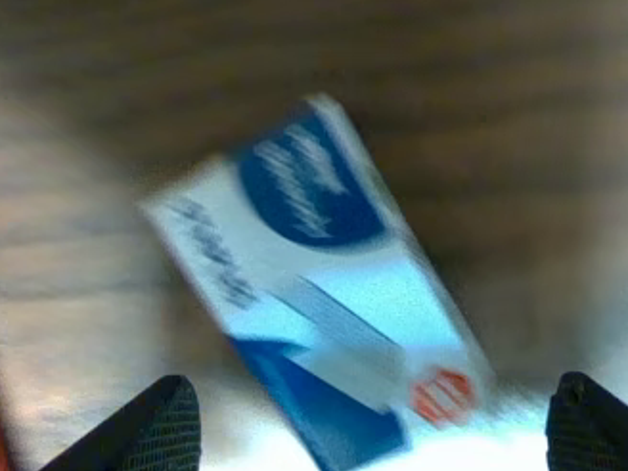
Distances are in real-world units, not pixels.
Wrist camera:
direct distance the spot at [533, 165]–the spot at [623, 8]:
2.7 cm.
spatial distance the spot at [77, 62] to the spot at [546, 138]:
7.7 cm.
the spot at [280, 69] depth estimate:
9.9 cm.
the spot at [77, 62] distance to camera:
10.3 cm.
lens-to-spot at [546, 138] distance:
9.5 cm.
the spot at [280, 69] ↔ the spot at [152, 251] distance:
3.8 cm.
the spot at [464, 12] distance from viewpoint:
9.2 cm.
